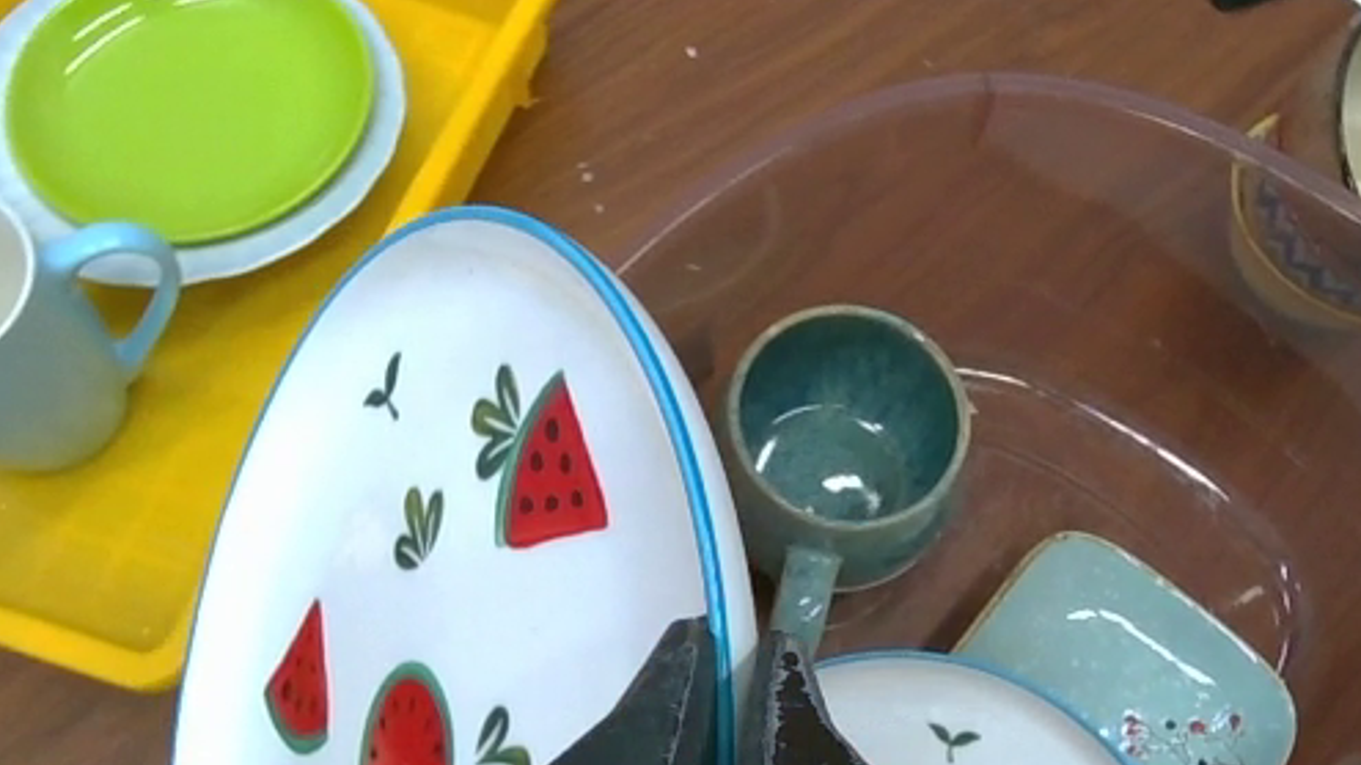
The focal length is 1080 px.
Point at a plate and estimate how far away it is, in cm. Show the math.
Pixel: (191, 92)
Edge pixels: (18, 55), (359, 132)
Span in the image = sqrt((359 - 18)**2 + (132 - 55)**2) = 350 px
True span ~ 14.7 cm
Distance from the camera = focal length * true span / span in the image = 1080 * 14.7 / 350 = 45.4 cm
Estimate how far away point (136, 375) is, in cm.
43.8
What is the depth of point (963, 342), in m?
0.518
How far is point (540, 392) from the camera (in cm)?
18.1
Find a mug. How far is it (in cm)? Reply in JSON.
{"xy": [15, 370], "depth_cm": 36.5}
